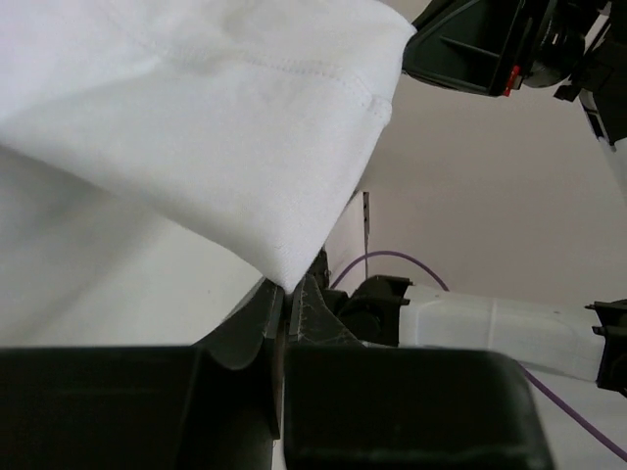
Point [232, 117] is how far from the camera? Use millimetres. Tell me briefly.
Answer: Roughly 159 millimeters.
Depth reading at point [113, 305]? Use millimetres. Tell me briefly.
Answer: 264 millimeters.
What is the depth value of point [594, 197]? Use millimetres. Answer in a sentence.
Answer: It's 578 millimeters away.
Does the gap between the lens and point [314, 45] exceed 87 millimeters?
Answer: Yes
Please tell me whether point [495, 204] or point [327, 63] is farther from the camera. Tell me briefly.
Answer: Point [495, 204], by depth.
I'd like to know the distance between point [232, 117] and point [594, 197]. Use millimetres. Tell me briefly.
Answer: roughly 629 millimeters
